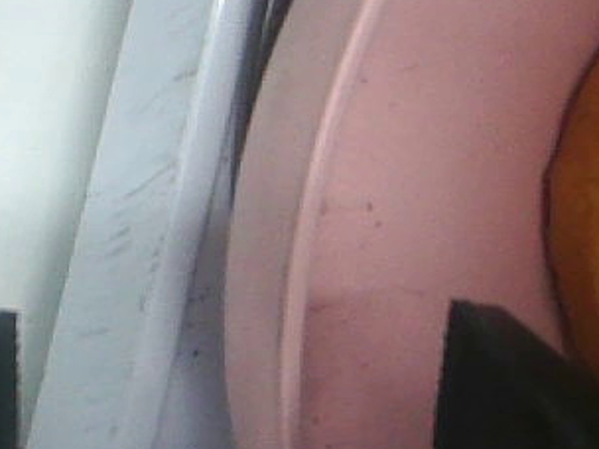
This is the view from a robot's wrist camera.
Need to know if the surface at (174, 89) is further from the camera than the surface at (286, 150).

yes

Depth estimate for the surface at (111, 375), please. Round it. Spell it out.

sixteen centimetres

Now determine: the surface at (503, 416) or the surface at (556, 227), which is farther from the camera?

the surface at (556, 227)

